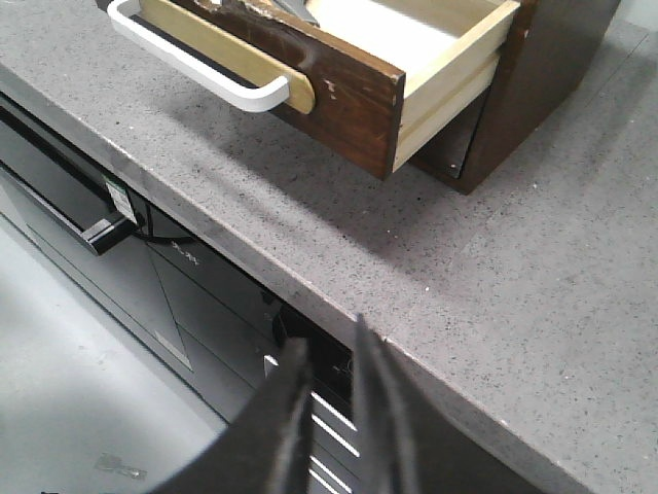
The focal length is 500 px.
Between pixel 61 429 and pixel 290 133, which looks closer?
pixel 290 133

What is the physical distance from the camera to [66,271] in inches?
55.17

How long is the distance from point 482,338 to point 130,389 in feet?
3.71

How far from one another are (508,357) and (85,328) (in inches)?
50.87

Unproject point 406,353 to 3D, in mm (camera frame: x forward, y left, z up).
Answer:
(370, -59, -86)

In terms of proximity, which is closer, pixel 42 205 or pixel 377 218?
pixel 377 218

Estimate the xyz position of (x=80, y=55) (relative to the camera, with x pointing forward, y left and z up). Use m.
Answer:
(0.591, 0.283, 0.208)

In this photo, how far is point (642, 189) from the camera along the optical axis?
49.1cm

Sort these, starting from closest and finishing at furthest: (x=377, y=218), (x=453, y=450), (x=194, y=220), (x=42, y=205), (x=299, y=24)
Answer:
(x=453, y=450)
(x=299, y=24)
(x=377, y=218)
(x=194, y=220)
(x=42, y=205)

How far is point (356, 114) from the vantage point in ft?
1.01

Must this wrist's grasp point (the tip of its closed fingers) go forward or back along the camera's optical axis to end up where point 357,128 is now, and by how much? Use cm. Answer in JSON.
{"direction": "forward", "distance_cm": 19.8}

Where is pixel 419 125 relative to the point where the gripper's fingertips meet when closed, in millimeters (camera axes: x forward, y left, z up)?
(205, -57, 102)

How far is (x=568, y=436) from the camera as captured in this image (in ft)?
1.10

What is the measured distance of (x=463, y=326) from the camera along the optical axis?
0.39 metres

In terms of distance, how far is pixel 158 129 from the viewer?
515mm

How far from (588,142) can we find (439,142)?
7.39 inches

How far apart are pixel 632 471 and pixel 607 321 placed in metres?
0.11

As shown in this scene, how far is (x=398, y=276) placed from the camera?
0.41 meters

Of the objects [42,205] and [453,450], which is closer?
[453,450]

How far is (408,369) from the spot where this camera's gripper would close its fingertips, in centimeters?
27.9

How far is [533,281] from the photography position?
0.41m

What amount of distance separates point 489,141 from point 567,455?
243 mm

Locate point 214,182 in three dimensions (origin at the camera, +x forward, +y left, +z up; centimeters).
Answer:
(47.2, 10.4, 4.9)

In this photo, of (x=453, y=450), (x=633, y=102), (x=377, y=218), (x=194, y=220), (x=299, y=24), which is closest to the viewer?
(x=453, y=450)

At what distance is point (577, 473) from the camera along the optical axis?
0.32m

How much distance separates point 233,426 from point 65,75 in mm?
595

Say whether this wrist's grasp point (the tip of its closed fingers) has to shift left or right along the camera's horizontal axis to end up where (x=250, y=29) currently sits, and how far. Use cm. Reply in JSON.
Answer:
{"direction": "left", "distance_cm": 5.3}
